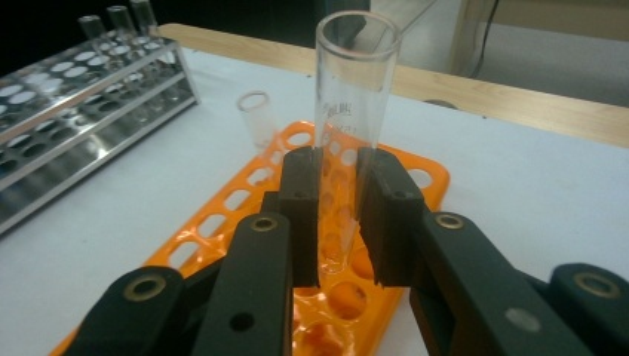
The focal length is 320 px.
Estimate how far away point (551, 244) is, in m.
0.214
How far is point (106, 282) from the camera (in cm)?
22.4
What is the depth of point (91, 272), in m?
0.230
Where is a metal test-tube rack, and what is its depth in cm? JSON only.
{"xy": [77, 113], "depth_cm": 29.0}
